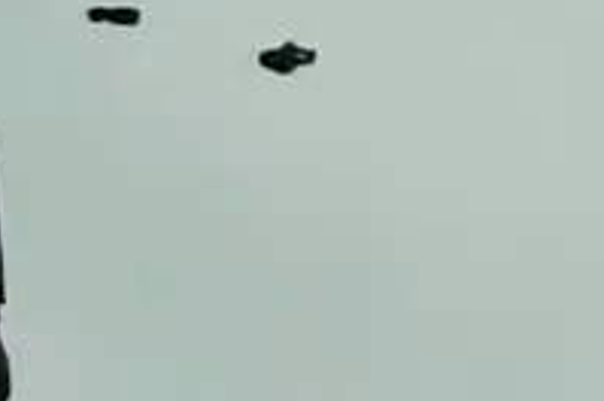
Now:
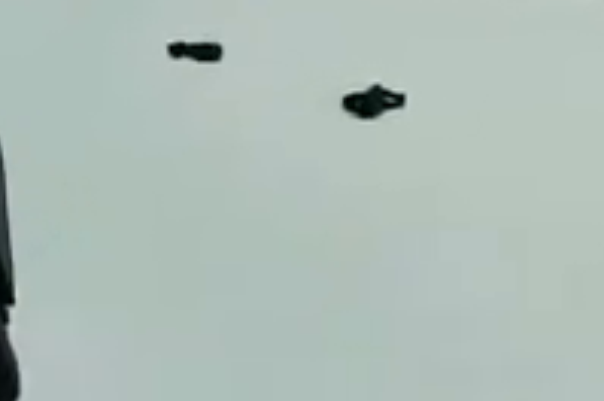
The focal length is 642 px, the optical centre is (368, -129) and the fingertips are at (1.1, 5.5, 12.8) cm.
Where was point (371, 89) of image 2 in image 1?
[284, 47]
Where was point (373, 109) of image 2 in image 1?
[288, 65]
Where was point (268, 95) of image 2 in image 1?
[193, 62]
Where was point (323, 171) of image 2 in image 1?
[256, 139]
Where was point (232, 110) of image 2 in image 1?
[159, 78]
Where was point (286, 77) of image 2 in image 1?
[207, 41]
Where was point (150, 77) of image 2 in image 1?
[75, 43]
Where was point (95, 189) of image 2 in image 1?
[46, 151]
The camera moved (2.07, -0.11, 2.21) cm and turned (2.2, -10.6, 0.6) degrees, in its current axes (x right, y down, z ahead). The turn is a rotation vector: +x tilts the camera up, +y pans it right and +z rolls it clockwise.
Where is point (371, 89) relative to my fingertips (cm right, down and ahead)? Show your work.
Match in image 1: (284, 47)
Lens distortion: too large to triangulate
Depth ≈ 34.8 cm
Right of the camera ≈ 0.2 cm
Down from the camera ≈ 12.3 cm
Offset = (right, down, depth) - fingertips = (0.2, 12.3, 34.8) - (1.1, 5.5, 12.8) = (-0.9, 6.8, 22.0) cm
Between the fingers? no
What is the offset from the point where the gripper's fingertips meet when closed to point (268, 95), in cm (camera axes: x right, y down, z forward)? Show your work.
Match in image 1: (193, 62)
Lens distortion: too large to triangulate
Depth ≈ 33.2 cm
Right of the camera ≈ -5.4 cm
Down from the camera ≈ 12.2 cm
Offset = (right, down, depth) - fingertips = (-5.4, 12.2, 33.2) - (1.1, 5.5, 12.8) = (-6.5, 6.7, 20.4) cm
Between the fingers? no
